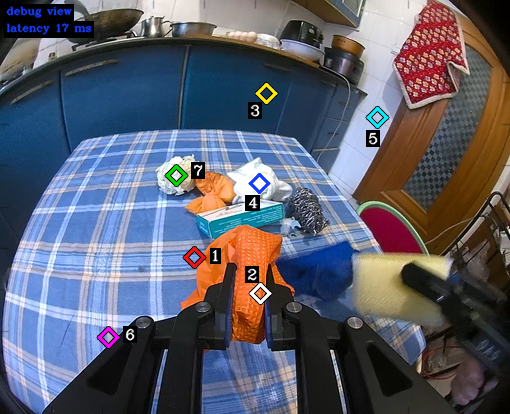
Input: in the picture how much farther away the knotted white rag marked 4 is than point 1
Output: 1.9 inches
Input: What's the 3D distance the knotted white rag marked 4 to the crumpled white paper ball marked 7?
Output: 4.1 inches
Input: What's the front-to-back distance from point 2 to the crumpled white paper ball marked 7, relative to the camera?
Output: 5.4 inches
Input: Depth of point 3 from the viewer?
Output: 26.4 inches
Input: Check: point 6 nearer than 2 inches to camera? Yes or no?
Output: No
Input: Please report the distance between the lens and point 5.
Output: 40.7 inches
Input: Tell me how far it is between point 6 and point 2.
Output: 6.0 inches
